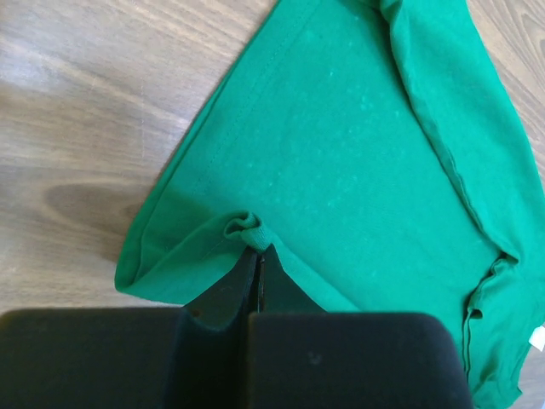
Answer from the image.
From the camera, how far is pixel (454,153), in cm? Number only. 27.9
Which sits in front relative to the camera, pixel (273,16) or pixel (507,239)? pixel (273,16)
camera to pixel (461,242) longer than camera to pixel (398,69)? Yep
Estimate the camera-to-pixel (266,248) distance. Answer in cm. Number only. 13.6
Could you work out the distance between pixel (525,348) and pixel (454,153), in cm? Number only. 39.8
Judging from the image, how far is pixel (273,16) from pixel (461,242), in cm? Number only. 27.2
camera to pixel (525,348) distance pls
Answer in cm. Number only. 49.1
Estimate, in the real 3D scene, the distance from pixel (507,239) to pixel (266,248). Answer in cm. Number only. 34.5
